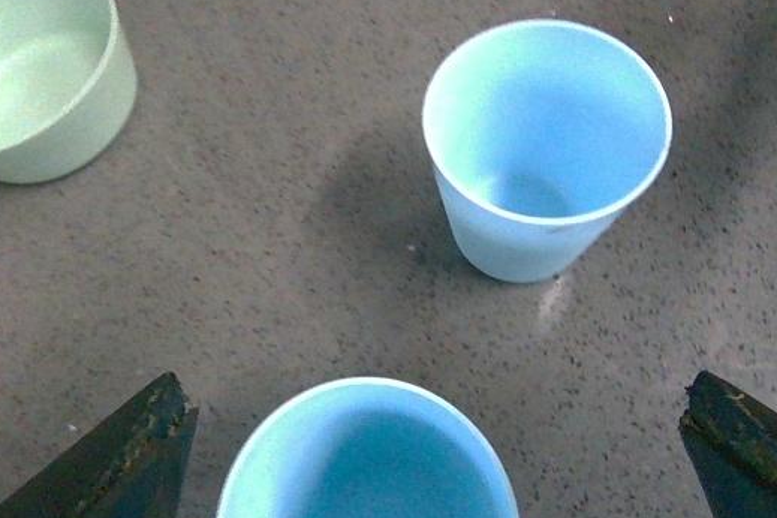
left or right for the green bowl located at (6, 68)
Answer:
left
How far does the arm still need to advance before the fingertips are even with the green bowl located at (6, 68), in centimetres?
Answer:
25.7 cm
